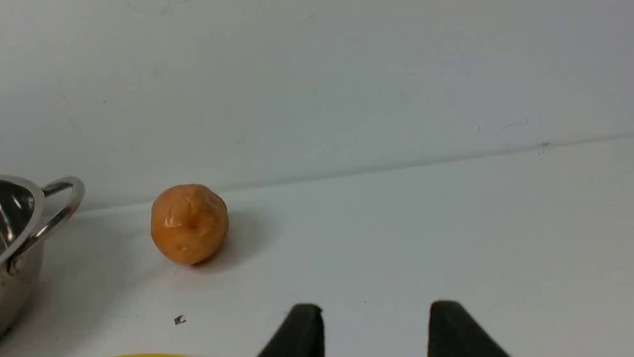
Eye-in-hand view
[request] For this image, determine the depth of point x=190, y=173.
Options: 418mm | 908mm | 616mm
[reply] 616mm
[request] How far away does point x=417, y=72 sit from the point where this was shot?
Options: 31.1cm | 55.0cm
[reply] 55.0cm
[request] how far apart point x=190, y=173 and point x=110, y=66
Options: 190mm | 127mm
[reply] 127mm
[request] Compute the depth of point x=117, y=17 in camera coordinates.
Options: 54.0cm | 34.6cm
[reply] 54.0cm
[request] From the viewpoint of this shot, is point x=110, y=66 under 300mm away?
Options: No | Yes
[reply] No
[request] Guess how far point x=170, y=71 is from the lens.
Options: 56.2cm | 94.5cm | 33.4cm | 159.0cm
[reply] 56.2cm
